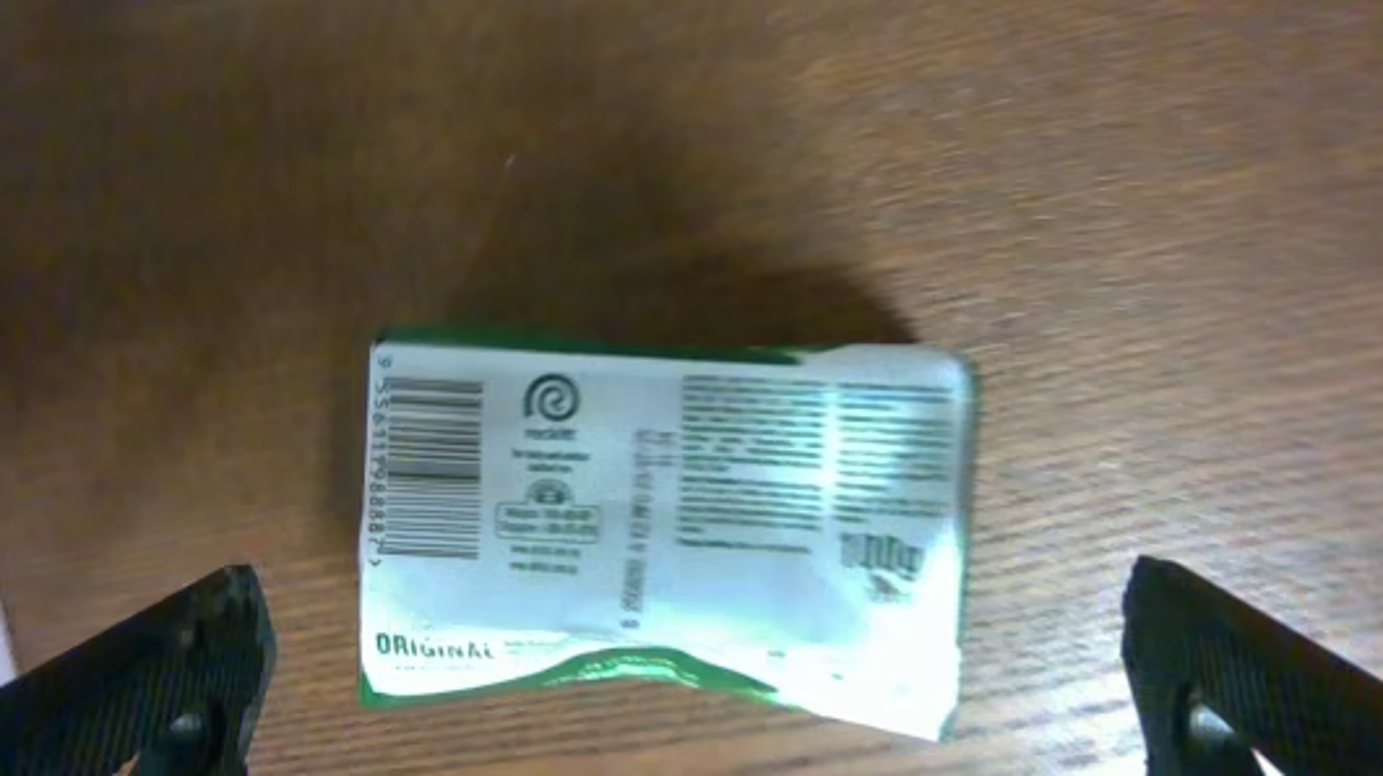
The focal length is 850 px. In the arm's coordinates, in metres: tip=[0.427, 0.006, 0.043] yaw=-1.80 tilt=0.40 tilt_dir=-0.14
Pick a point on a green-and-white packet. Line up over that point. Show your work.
Green-and-white packet: at (670, 527)
Going straight down, the gripper lands at: (680, 548)
Gap right in the image ≈ -0.002 m
Gap up in the image ≈ 0.003 m
Image right, in the arm's axes = (cos(yaw), sin(yaw)) = (cos(-1.80), sin(-1.80)) = (-0.227, -0.974)
Image up, in the arm's axes = (-sin(yaw), cos(yaw)) = (0.974, -0.227)
Move = gap right × image right + gap up × image up = -0.002 × (-0.227, -0.974) + 0.003 × (0.974, -0.227) = (0.003, 0.001) m
Goal = tip + move = (0.427, 0.006) + (0.003, 0.001) = (0.430, 0.007) m
Distance to move = √(0.003² + 0.001²) = 0.003 m
Already lined up (within 0.02 m)? 0.003 < 0.02, so yes
